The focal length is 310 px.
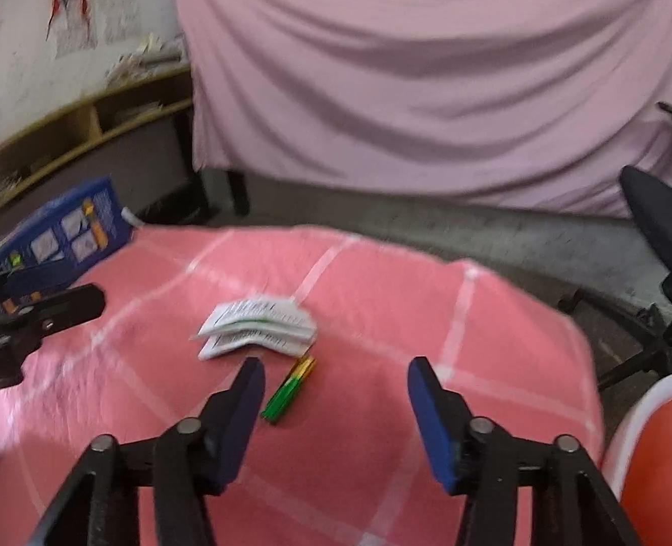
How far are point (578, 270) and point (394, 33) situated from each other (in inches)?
36.90

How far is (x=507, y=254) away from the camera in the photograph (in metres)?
0.945

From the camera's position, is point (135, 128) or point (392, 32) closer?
point (392, 32)

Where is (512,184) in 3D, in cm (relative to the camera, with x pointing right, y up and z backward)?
(48.5, 24.9, -73.4)

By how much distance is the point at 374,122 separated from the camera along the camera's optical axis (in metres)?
0.814

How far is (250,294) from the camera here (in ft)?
0.690

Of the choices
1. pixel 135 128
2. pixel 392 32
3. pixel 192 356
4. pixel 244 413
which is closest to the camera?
pixel 244 413

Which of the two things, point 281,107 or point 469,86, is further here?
point 281,107

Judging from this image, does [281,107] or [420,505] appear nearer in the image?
[420,505]

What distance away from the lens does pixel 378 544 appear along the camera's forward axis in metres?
0.083

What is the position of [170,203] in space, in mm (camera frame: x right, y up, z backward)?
(-770, 334, -1283)

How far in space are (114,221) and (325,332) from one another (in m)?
0.251

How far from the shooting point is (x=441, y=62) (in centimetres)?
63.9

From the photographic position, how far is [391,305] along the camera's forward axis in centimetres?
19.7

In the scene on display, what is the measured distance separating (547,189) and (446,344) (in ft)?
2.581

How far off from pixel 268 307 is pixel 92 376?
12.8 cm

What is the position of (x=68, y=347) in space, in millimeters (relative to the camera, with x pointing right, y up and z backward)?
(-195, -52, -158)

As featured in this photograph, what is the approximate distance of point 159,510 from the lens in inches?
1.60

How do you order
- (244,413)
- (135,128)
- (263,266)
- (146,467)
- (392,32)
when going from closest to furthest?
(146,467), (244,413), (263,266), (392,32), (135,128)

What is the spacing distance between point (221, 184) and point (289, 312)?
132.1 centimetres

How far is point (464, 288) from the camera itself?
205 millimetres

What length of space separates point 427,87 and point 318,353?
2.622ft

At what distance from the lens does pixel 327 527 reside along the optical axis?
3.57 inches
